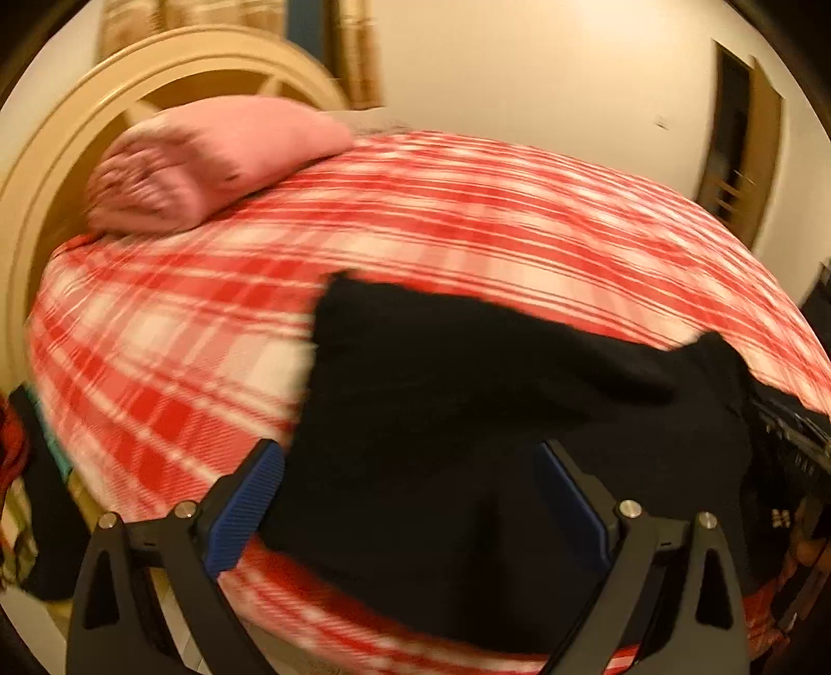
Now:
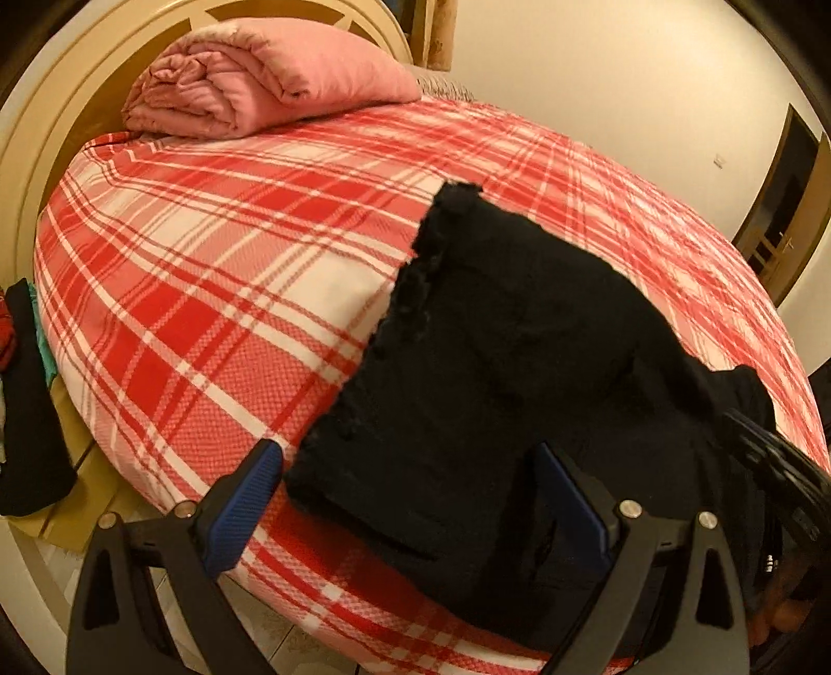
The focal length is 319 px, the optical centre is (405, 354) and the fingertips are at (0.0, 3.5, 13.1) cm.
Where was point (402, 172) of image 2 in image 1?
[334, 237]
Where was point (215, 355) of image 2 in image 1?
[200, 441]
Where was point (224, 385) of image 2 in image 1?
[212, 463]
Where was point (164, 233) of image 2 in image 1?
[140, 338]
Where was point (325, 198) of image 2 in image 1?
[268, 282]
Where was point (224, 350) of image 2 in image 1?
[206, 435]
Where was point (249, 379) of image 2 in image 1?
[230, 455]
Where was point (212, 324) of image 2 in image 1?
[192, 415]
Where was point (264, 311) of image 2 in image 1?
[231, 398]
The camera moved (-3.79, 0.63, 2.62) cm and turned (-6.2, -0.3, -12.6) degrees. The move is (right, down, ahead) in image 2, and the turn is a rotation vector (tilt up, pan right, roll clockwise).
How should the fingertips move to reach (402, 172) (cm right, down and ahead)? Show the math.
Same point in image 1: (334, 237)
Lens distortion: too large to triangulate
Depth by eye ≈ 27.4 cm
Right of the camera ≈ -0.4 cm
Down from the camera ≈ -17.7 cm
Offset = (right, down, depth) - fingertips = (-0.4, -17.7, 27.4) - (0.0, 3.5, 13.1) = (-0.4, -21.2, 14.3) cm
Is that point where the fingertips would close? no
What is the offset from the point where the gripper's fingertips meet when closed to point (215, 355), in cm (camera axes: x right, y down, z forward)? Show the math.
Same point in image 1: (200, 441)
Lens distortion: too large to triangulate
Depth by eye ≈ 14.3 cm
Right of the camera ≈ -9.8 cm
Down from the camera ≈ 0.1 cm
Offset = (right, down, depth) - fingertips = (-9.8, 0.1, 14.3) - (0.0, 3.5, 13.1) = (-9.8, -3.4, 1.2) cm
Is that point where the fingertips would close? no
